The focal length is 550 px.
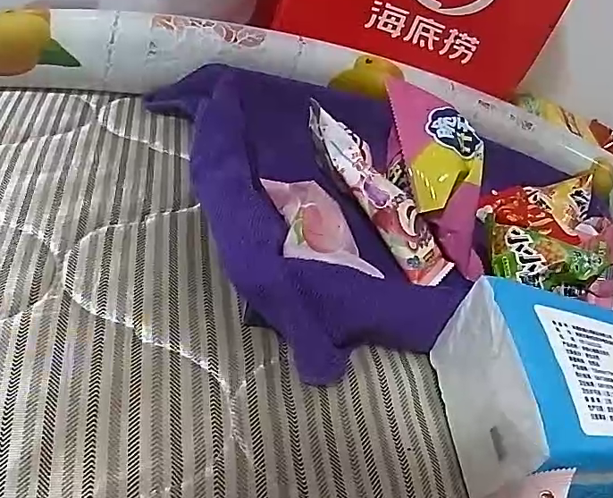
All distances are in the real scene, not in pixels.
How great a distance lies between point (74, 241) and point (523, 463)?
22.0 cm

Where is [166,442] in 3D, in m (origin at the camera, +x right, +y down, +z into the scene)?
(-0.051, 0.069, 0.185)

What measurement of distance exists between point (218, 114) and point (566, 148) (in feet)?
1.05

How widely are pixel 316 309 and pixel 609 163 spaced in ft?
1.34

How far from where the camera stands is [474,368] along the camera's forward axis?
8.89 inches

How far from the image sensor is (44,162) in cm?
28.8

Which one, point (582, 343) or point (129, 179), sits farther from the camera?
point (129, 179)

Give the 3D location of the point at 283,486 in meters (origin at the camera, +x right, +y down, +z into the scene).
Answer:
(-0.008, 0.086, 0.187)

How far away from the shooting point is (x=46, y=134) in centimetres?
31.2

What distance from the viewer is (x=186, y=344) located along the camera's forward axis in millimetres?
222

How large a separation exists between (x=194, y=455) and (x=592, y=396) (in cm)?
16.1

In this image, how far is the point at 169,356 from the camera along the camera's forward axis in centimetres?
21.5

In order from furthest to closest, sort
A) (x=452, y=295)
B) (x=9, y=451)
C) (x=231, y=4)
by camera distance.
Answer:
(x=231, y=4) → (x=452, y=295) → (x=9, y=451)

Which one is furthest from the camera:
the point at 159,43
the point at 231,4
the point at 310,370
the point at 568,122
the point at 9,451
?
the point at 568,122

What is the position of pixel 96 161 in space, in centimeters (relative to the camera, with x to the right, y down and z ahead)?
(-11.8, -5.6, 30.2)

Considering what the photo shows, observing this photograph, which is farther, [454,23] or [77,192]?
[454,23]

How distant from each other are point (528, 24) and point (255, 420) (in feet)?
1.34

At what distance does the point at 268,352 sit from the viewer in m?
0.23

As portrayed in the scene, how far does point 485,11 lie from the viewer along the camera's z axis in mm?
413

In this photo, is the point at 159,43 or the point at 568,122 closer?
the point at 159,43

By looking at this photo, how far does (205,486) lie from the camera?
0.580 feet

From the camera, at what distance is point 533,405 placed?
0.614 feet

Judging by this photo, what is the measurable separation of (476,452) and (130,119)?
289 millimetres
